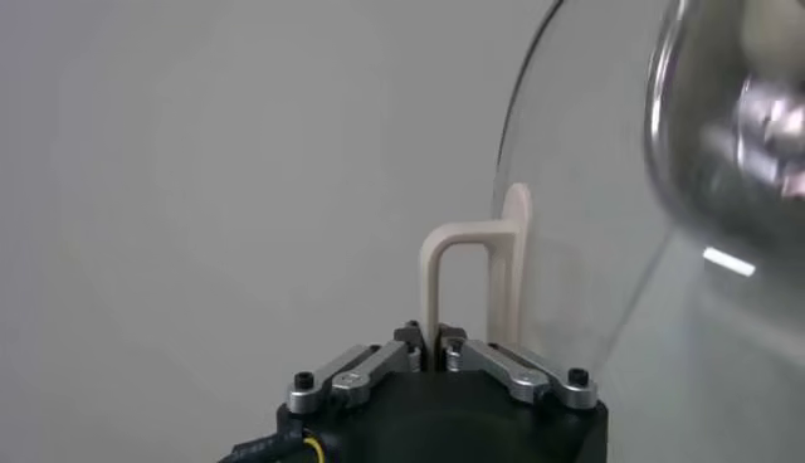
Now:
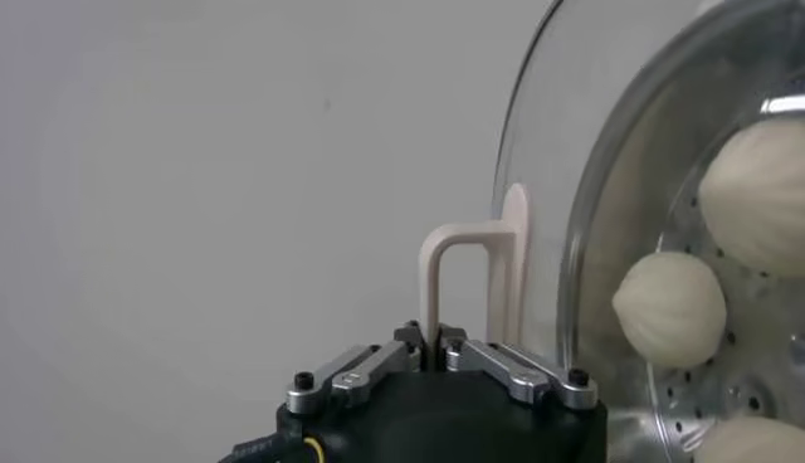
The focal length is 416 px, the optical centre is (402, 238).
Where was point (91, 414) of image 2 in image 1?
[106, 127]
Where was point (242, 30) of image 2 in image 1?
out of view
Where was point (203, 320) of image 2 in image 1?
[233, 36]
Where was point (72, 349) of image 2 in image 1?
[84, 47]
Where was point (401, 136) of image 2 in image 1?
out of view
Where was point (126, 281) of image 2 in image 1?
out of view
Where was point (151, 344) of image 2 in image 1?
[173, 56]
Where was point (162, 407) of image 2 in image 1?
[183, 131]
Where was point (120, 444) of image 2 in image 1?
[137, 164]
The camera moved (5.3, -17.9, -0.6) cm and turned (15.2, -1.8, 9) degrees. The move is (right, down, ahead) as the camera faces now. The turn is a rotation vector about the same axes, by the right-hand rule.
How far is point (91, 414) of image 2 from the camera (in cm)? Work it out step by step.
Match in image 1: (106, 127)
Lens distortion: small
With the camera's turn undone = (106, 127) rotated by (-15.2, 1.8, -9) degrees = (126, 285)
Shift in y = 285 - 414 = -129 px
Pixels from centre = 285 - 238 = 47 px
Depth = (focal length × move down - pixels from centre × move ahead) / shift = (416 × (-17.9) - 47 × (-0.6)) / (-129) = (-7446.4 - (-28.2)) / (-129) = -7418.2 / (-129) = 57.5 cm
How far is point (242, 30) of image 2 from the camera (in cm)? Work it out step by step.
Match in image 1: out of view, so can't triangulate
Depth ≈ 50.5 cm
